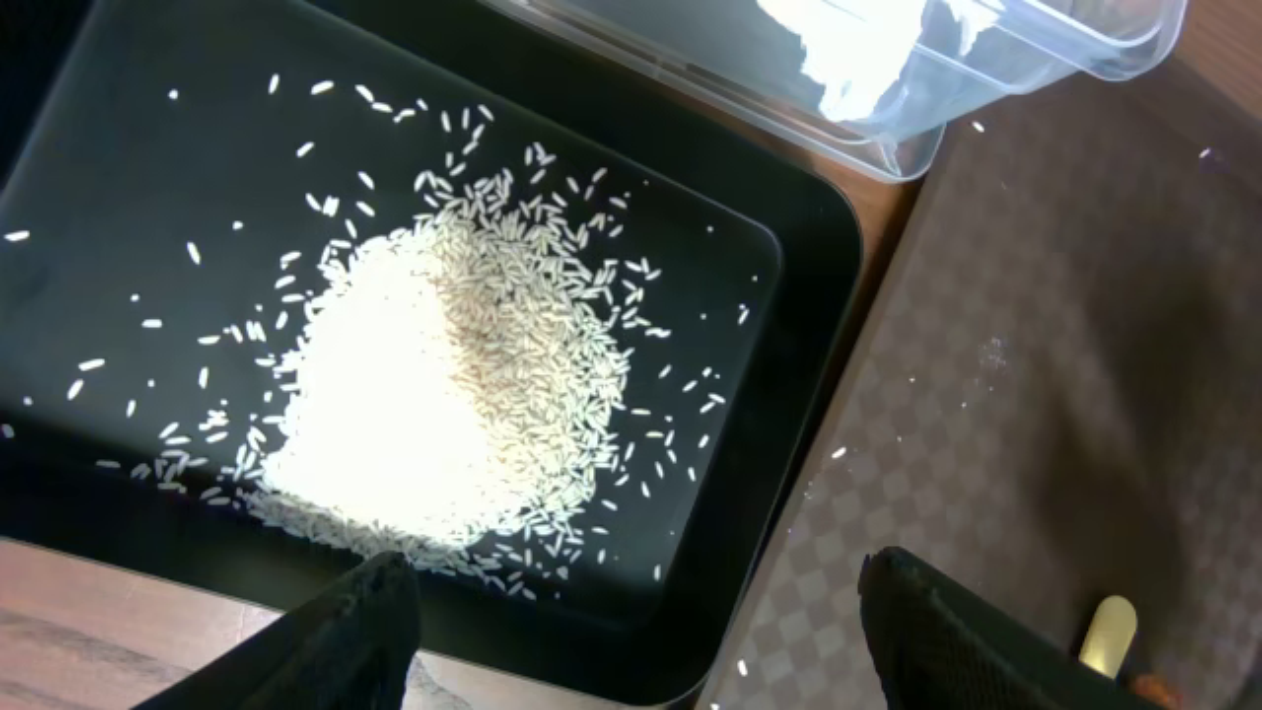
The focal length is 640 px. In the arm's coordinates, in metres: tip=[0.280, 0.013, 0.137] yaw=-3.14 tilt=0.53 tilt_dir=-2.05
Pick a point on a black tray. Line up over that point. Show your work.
Black tray: at (146, 168)
Spot straight below the gripper: (528, 452)
Gap right in the picture ≈ -0.122 m
Gap up in the picture ≈ 0.093 m
Picture right, in the arm's axes = (cos(yaw), sin(yaw)) = (cos(-3.14), sin(-3.14)) = (-1.000, -0.002)
Picture up, in the arm's axes = (-sin(yaw), cos(yaw)) = (0.002, -1.000)
Move = gap right · picture right + gap up · picture up = -0.122 · (-1.000, -0.002) + 0.093 · (0.002, -1.000) = (0.122, -0.093) m
New position = tip + move = (0.280, 0.013) + (0.122, -0.093) = (0.402, -0.080) m
Distance to move = √(0.122² + (-0.093)²) = 0.153 m
Already lined up (within 0.02 m)? 0.153 ≥ 0.02, so no
